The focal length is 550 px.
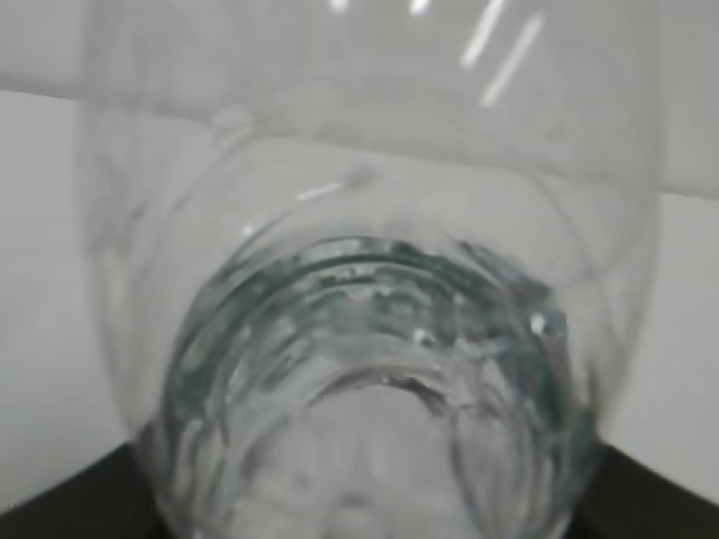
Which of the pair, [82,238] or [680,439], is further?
[82,238]

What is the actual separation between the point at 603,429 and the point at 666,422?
0.04 m

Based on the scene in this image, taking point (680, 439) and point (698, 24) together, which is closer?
point (680, 439)

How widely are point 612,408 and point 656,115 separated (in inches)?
9.91

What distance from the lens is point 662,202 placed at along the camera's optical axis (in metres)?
0.48

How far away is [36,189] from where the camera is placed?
45.4 cm

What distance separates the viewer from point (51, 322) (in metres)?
0.35

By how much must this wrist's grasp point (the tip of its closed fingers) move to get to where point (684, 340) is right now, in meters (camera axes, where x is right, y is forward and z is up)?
(0.210, 0.239, -0.034)

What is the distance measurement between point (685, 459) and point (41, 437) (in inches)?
13.46

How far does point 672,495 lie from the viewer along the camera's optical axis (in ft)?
0.22

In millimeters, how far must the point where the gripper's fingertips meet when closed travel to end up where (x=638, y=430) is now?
255

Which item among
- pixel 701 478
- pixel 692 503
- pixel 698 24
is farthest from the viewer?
pixel 698 24

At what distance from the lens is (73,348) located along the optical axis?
0.34 m

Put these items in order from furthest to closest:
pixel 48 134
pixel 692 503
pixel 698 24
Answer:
pixel 48 134 → pixel 698 24 → pixel 692 503

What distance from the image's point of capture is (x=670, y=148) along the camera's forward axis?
0.47 metres

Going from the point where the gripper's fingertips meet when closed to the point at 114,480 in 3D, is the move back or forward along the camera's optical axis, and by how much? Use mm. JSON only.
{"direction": "back", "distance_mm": 50}

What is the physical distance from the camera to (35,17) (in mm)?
519

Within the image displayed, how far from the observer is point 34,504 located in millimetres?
65

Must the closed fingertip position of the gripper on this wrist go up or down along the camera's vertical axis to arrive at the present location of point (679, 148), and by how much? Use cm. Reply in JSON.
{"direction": "up", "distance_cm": 10.9}

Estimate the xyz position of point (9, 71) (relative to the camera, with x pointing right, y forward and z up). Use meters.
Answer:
(-0.350, 0.552, 0.177)

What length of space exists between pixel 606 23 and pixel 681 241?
0.586ft

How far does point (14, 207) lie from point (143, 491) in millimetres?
446

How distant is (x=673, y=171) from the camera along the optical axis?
0.48 m

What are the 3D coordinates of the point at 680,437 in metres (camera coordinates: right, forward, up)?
(0.176, 0.307, -0.104)

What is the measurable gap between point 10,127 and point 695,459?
23.49 inches

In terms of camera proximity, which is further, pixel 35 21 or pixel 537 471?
pixel 35 21

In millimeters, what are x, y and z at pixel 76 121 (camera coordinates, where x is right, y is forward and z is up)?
(-272, 531, 121)
